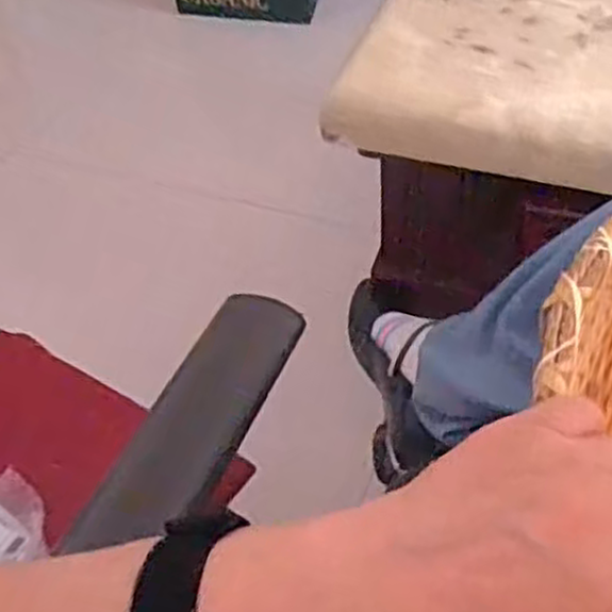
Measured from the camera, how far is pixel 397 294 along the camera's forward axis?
0.778 meters

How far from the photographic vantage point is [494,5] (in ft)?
2.404

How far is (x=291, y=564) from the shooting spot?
0.819ft

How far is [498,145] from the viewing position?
2.094ft

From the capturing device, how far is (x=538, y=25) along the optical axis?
2.343 feet

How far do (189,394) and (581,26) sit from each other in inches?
20.74

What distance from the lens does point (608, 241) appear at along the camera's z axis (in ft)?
1.035

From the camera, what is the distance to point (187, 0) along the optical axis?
1656 mm

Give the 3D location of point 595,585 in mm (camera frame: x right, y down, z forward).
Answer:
(85, 82, 222)

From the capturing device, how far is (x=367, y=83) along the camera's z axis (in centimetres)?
66.8

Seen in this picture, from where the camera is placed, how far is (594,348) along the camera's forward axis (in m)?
0.337

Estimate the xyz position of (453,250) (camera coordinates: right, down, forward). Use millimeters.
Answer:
(140, -52, 734)

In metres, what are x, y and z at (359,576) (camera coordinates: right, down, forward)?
(0.017, 0.081, 0.243)
